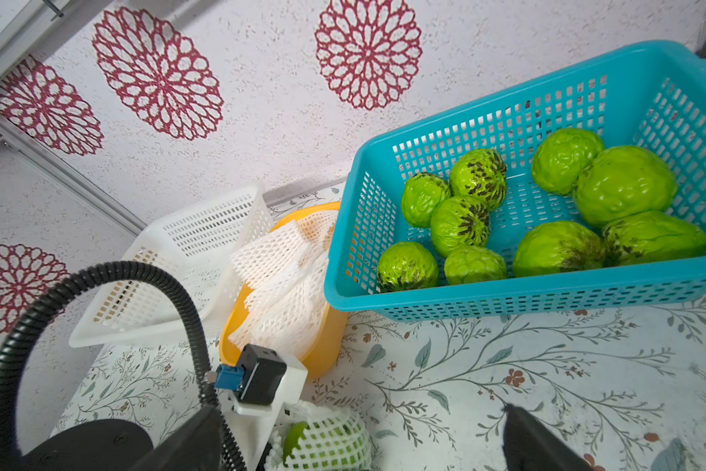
fingertip-to-teal basket near (492, 296) distance: 16 centimeters
the sleeved custard apple near (324, 444) forward distance from tips along the gripper's axis: 8 centimeters
side offset from the jaws to the yellow bowl near (328, 338): 4 centimeters left
claw alignment to the sleeved custard apple near (324, 444): 3 centimeters left, then 13 centimeters down
the yellow bowl near (328, 338) approach depth from fingertips: 20 centimeters
